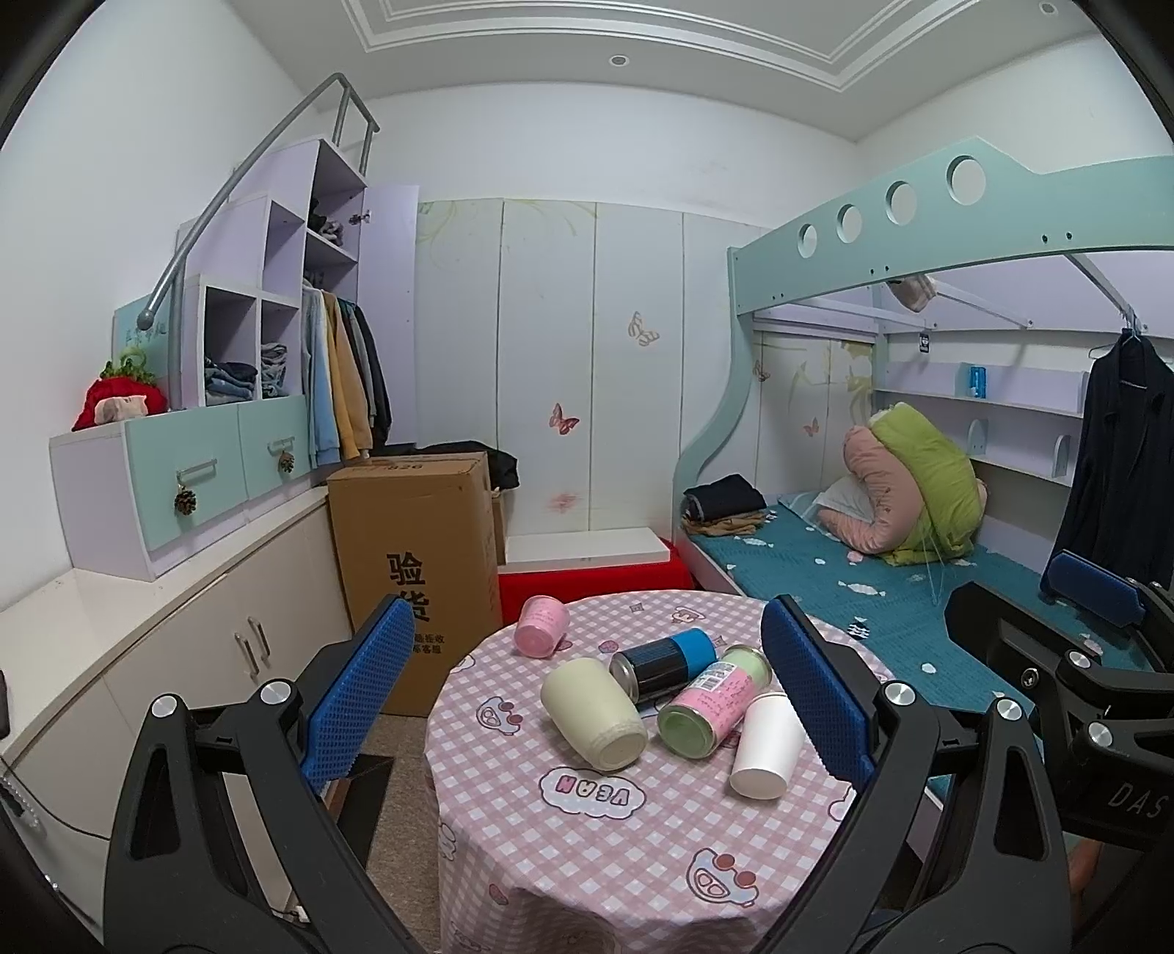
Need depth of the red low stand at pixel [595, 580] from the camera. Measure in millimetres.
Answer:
Estimated at 1611mm.
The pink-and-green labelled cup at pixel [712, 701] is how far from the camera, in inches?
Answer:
Around 14.8in.
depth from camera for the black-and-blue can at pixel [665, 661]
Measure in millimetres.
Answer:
The black-and-blue can at pixel [665, 661] sits about 458mm away.
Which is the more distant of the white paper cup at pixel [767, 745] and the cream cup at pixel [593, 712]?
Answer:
The cream cup, it's more distant.
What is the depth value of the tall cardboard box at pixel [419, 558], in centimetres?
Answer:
It's about 116.8cm away.
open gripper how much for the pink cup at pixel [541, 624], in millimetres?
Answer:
Somewhere near 66mm.
